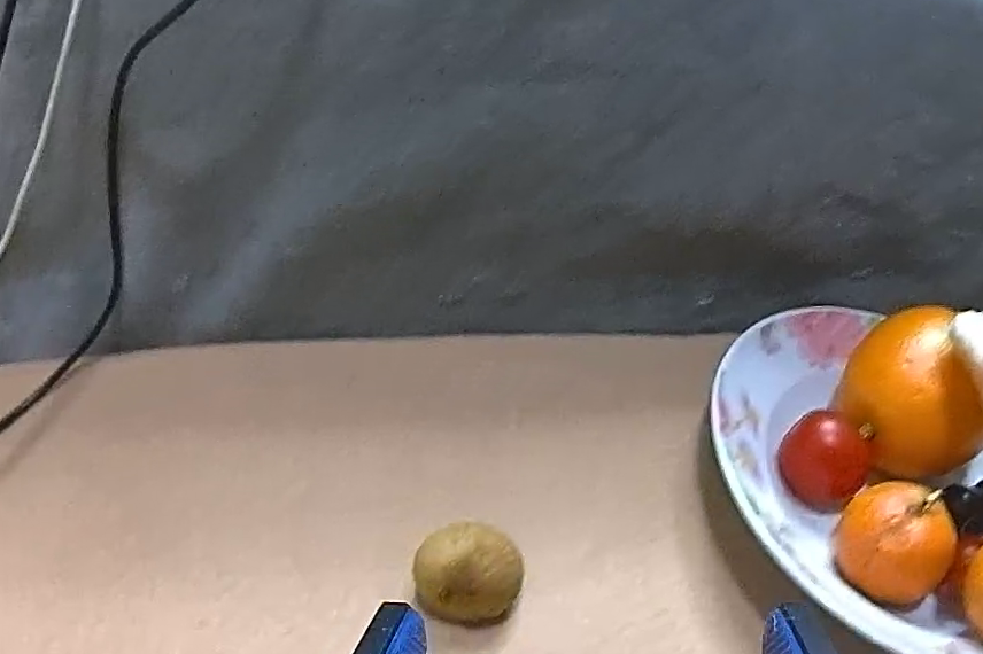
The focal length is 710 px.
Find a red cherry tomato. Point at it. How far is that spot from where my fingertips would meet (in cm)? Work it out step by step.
Where the fingertips would meet: pixel (594, 617), depth ≈ 13.1 cm
Red cherry tomato: pixel (822, 454), depth ≈ 23.4 cm
Ahead = object depth - fingertip depth = 23.4 - 13.1 = 10.3 cm
Right of the fingertips ≈ 7.8 cm
Down from the fingertips ≈ -2.7 cm
Total distance = √(ahead² + right² + down²) = √(10.3² + 7.8² + (-2.7)²) = 13.2 cm
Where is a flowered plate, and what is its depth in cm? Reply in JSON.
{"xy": [783, 367], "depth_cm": 27.2}
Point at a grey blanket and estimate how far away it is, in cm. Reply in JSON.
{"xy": [548, 77], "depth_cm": 20.7}
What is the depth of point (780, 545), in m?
0.197
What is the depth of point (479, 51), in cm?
19.5
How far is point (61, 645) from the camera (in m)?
0.150
